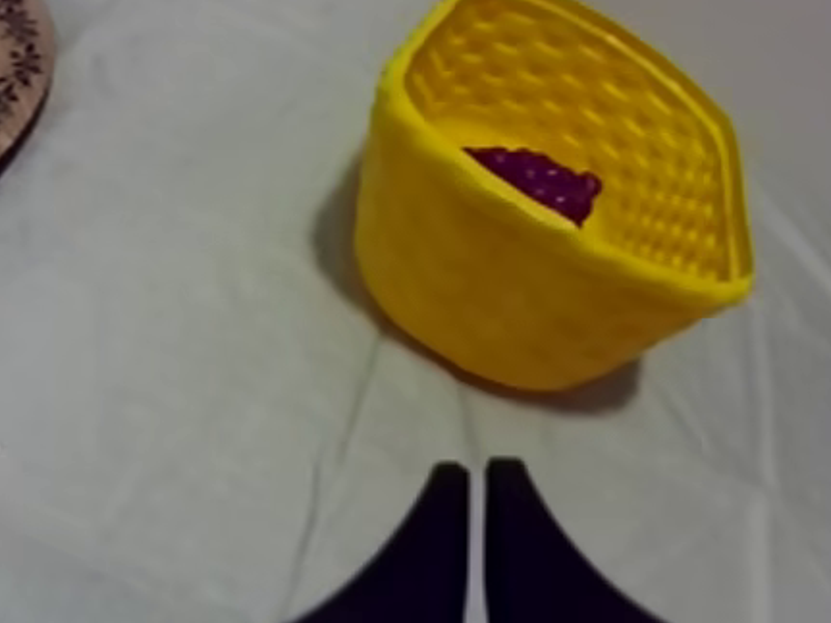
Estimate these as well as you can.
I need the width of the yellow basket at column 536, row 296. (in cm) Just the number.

15.6

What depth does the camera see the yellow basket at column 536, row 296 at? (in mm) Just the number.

290

